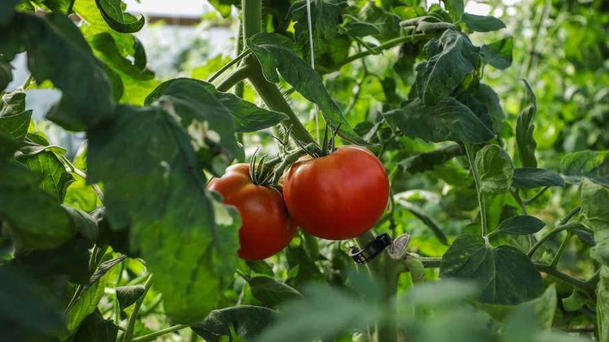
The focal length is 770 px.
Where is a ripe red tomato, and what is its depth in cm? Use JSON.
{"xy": [338, 193], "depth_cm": 51.7}
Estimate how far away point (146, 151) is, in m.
0.364
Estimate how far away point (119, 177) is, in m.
0.358
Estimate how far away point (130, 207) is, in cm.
35.9
